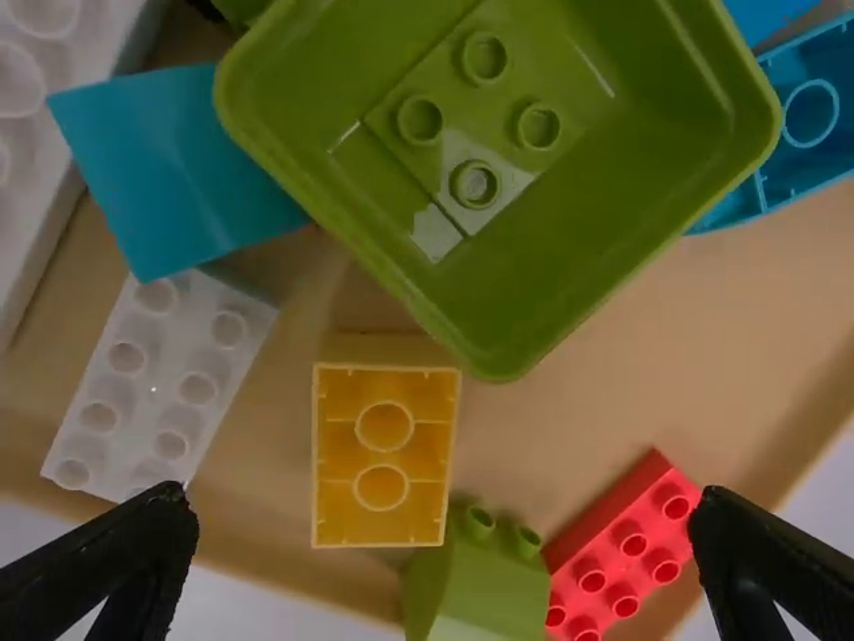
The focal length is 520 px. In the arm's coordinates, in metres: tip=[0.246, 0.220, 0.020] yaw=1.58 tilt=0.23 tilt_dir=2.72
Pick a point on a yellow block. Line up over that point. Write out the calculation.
Yellow block: pixel (383, 456)
Going straight down, the gripper lands at: (429, 444)
Error right in the image: about -0.011 m
Error up in the image: about -0.003 m
Image right, in the arm's axes = (cos(yaw), sin(yaw)) = (cos(1.58), sin(1.58)) = (-0.009, 1.000)
Image up, in the arm's axes = (-sin(yaw), cos(yaw)) = (-1.000, -0.009)
Move = error right * image right + error up * image up = -0.011 * (-0.009, 1.000) + (-0.003) * (-1.000, -0.009) = (0.003, -0.011) m
New position = tip + move = (0.246, 0.220) + (0.003, -0.011) = (0.249, 0.209) m
Length of the move = sqrt(0.003^2 + (-0.011)^2) = 0.011 m
Lined up before moving (within 0.02 m)? 0.011 < 0.02, so yes
